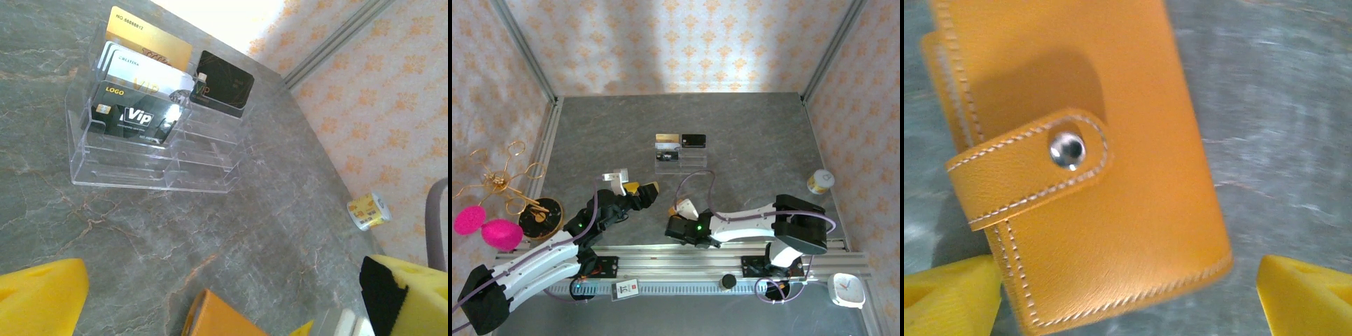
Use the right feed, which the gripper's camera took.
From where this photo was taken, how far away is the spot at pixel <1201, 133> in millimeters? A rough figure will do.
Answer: 113 mm
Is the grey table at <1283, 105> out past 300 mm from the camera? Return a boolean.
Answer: False
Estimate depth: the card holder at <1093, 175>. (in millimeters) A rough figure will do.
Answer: 73 mm
